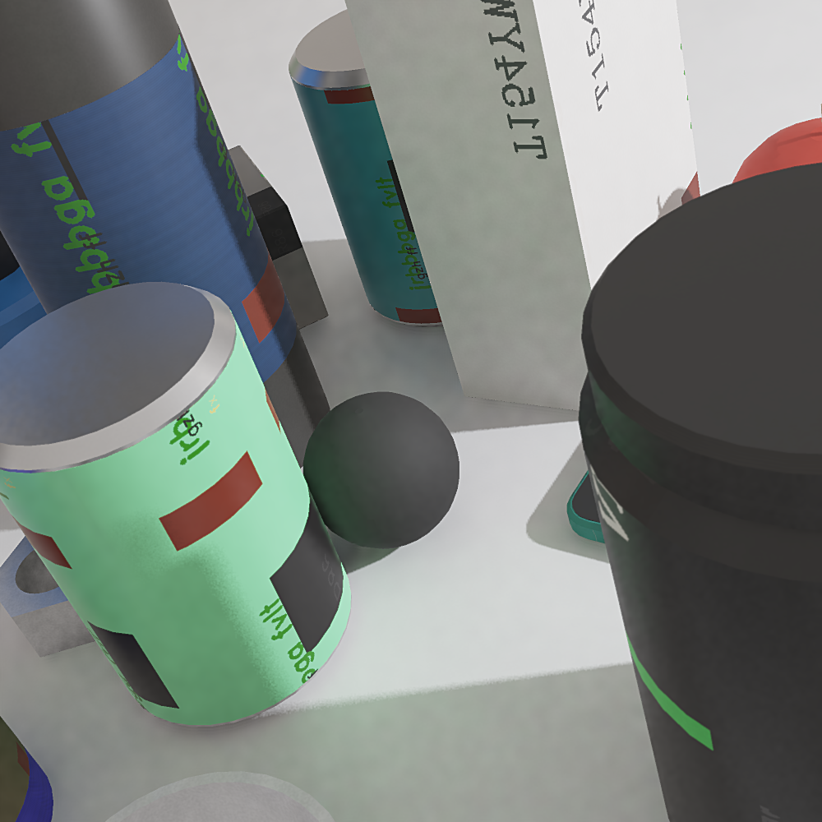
Q: how far between the spot at pixel (430, 48) and the can at pixel (169, 501)
Measure in inches.
A: 5.8 inches.
Q: Work out how far the spot at pixel (633, 653) is from the ball at pixel (381, 469). Measure in inches.
A: 5.0 inches.
Q: Checking: how far is the can at pixel (169, 501) from my camera right now? Measure in inches.
A: 11.1 inches.
Q: Compute the norm of the vector from the spot at pixel (14, 805) to the spot at pixel (284, 352). Measure in inches.
A: 6.5 inches.
Q: The spot at pixel (727, 468) is how far from the camera? Measure in inches.
A: 6.5 inches.
